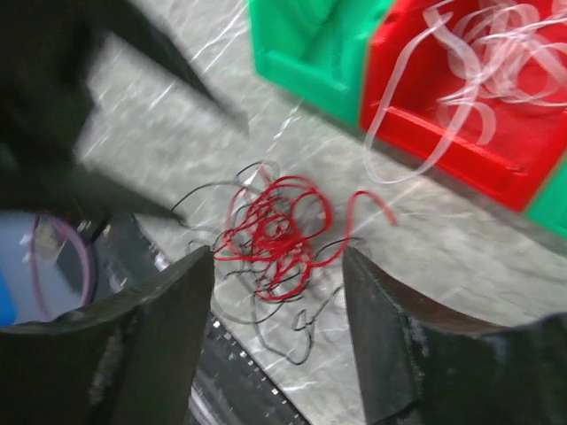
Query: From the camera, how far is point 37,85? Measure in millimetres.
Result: 151
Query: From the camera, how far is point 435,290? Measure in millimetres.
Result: 237
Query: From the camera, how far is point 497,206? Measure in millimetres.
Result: 229
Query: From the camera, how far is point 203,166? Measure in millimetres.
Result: 368
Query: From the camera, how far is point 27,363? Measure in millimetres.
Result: 49
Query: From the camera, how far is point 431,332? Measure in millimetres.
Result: 60
